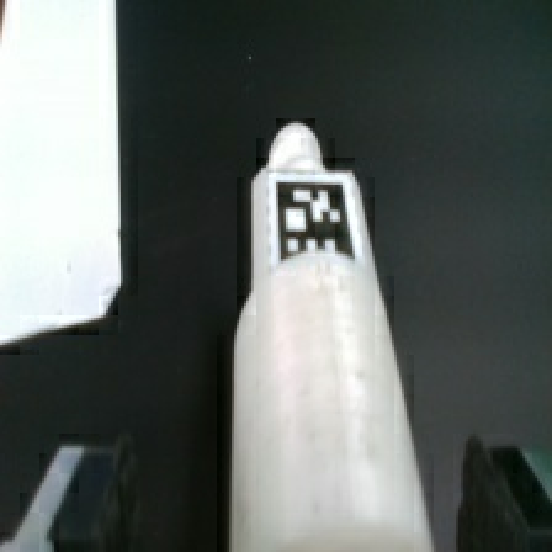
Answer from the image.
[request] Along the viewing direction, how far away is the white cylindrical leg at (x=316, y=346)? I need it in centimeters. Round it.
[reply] 8 centimeters, roughly.
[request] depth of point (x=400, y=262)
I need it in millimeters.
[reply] 146 millimeters from the camera.
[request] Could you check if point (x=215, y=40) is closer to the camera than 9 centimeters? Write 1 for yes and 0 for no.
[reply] 0
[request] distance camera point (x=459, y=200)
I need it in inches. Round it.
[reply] It's about 6 inches away.
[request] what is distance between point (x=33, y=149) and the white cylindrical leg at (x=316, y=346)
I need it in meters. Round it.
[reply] ~0.13 meters
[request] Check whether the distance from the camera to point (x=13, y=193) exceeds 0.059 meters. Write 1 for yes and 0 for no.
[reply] 1
